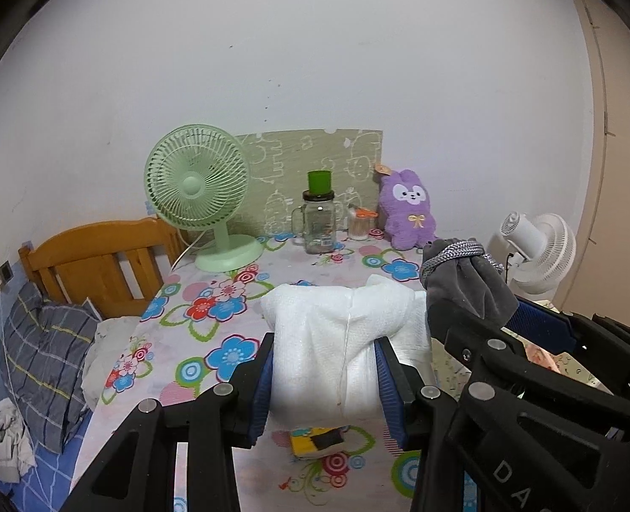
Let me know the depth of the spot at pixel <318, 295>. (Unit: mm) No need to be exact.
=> 108 mm.
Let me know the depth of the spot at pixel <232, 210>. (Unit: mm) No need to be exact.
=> 500 mm.
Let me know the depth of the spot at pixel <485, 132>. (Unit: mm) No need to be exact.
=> 623 mm.
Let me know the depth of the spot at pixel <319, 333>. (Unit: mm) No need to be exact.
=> 101 mm.
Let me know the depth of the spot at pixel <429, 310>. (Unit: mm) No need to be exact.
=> 109 mm.
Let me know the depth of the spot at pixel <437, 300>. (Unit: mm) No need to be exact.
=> 108 mm.
